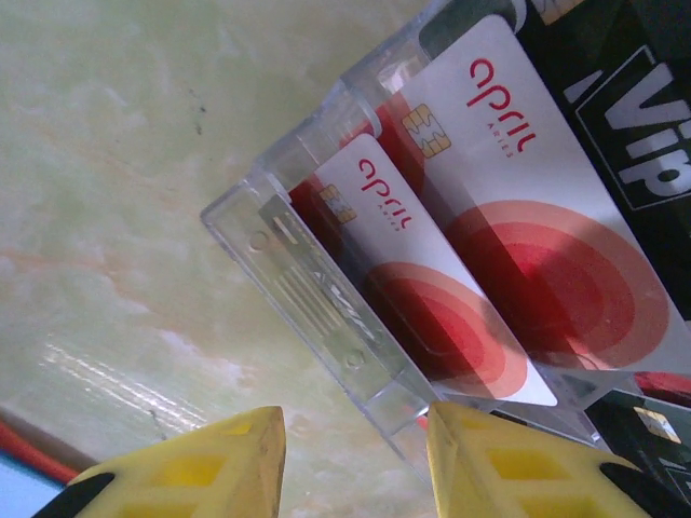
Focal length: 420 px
Q: If the dark card near (637,120) stays put and the credit cards near (518,248) is nudged sideways toward it, is the credit cards near (518,248) nudged right or left?
A: right
Q: When the credit cards near (518,248) and the dark card near (637,120) are slid together sideways, which edge of the dark card near (637,120) makes contact, left or right?
A: left
Q: Scanning the photo from top to bottom, do you reach the dark card near (637,120) after the credit cards near (518,248)?
A: no
